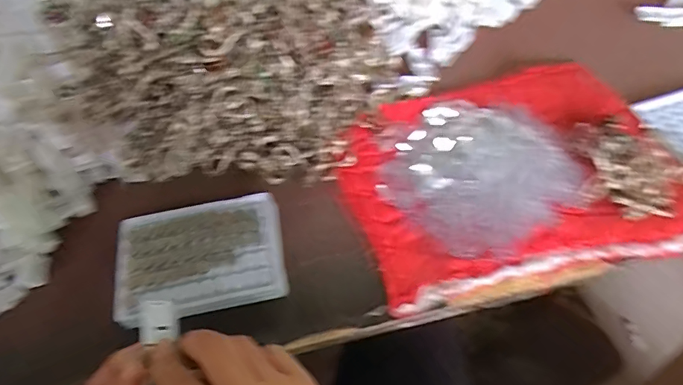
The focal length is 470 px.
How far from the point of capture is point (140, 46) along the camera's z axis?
1.338ft

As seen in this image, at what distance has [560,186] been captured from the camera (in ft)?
1.39

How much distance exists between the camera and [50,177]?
44.1cm

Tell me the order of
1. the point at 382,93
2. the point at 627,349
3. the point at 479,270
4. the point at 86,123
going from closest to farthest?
the point at 479,270
the point at 86,123
the point at 382,93
the point at 627,349

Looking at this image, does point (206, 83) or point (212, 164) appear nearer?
point (206, 83)

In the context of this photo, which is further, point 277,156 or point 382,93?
point 382,93

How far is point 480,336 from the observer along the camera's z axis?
102.4 centimetres

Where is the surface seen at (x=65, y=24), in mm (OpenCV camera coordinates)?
(-248, -151, 427)

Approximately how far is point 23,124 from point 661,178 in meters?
0.56

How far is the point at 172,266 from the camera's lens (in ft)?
1.30

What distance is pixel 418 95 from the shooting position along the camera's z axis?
522 mm

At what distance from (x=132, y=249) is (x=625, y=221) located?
423mm

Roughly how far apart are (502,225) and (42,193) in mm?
422

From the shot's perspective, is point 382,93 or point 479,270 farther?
point 382,93

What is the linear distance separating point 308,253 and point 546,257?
20.4 cm

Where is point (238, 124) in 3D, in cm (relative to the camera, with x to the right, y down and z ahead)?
(-9.5, -6.2, 43.9)

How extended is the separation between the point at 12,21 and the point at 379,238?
0.41 meters

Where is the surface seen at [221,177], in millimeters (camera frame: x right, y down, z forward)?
(-114, -15, 454)

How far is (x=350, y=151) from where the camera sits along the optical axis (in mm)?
465

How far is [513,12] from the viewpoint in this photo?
1.943ft

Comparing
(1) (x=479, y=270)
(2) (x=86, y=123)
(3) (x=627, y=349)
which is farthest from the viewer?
(3) (x=627, y=349)

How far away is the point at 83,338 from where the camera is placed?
434 mm

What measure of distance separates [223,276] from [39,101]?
0.24 m
